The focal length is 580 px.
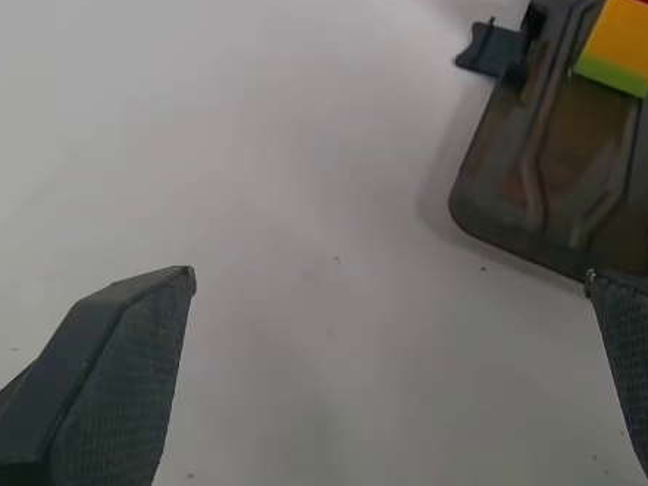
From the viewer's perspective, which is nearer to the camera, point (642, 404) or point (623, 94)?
point (642, 404)

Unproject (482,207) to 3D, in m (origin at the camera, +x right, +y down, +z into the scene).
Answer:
(0.054, -0.012, 0.196)

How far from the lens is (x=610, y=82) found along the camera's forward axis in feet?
0.80

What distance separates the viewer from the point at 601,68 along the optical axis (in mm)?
240

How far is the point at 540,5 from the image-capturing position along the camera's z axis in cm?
26.9

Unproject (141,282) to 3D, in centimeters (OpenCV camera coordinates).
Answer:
(-2.7, 0.6, 8.8)

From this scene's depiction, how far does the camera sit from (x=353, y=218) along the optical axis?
0.20m

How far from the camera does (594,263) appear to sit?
191 mm

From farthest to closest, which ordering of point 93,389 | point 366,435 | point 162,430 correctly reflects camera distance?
point 366,435 → point 162,430 → point 93,389

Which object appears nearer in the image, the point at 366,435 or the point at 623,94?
the point at 366,435

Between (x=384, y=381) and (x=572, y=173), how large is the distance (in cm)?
11.0

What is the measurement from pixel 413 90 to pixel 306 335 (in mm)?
122

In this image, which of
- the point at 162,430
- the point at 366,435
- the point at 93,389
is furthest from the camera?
the point at 366,435

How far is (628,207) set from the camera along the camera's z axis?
206mm

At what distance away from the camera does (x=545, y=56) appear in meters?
0.25

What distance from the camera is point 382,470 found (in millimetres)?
153

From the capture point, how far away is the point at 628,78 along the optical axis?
0.786 ft

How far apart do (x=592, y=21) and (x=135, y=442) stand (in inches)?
10.80

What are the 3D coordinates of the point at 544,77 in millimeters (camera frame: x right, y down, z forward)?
(94, -71, 244)

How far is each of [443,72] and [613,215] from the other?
94mm

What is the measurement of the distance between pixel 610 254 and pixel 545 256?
0.077 feet

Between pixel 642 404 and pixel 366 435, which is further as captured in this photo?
pixel 366 435
